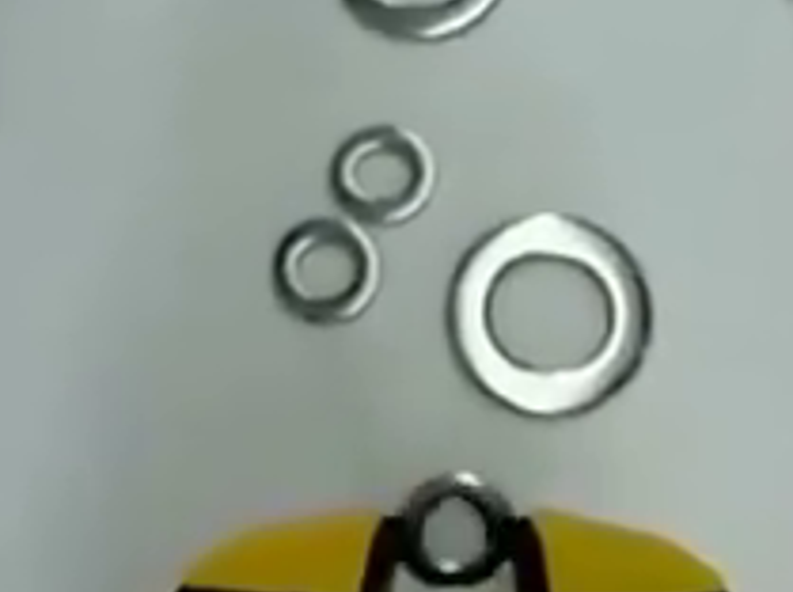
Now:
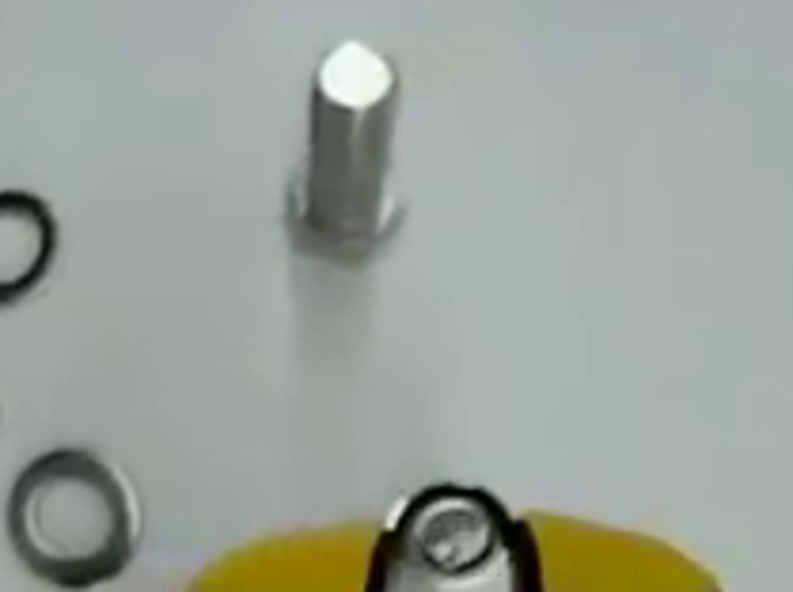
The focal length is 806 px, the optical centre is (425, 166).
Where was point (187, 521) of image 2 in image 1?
[707, 309]
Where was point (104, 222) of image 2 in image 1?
out of view
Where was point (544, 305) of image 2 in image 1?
out of view
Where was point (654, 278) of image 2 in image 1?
out of view
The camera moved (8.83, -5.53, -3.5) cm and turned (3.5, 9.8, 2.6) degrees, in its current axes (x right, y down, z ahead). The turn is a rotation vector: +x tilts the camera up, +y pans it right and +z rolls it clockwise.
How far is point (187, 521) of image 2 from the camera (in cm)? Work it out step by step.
Same point in image 1: (707, 309)
Lens distortion: too large to triangulate
Depth ≈ 18.1 cm
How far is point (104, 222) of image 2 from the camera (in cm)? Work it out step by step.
Same point in image 1: out of view, so can't triangulate
Depth ≈ 21.8 cm
